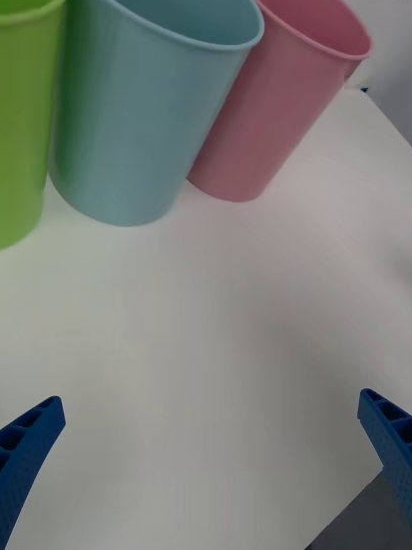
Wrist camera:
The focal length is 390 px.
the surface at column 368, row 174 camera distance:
736 millimetres
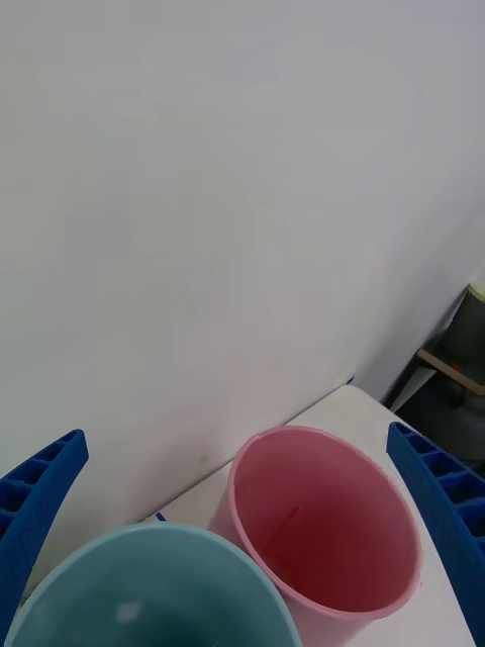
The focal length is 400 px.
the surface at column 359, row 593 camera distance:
354 millimetres
